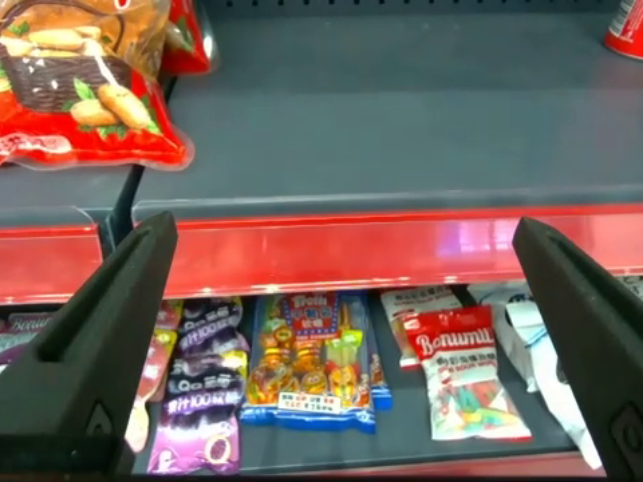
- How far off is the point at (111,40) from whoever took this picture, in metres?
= 0.244
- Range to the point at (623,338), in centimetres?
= 8.3
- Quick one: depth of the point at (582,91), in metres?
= 0.317
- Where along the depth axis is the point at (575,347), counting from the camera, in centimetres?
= 9.8
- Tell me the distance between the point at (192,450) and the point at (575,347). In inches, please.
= 19.2
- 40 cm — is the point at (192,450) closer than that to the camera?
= no
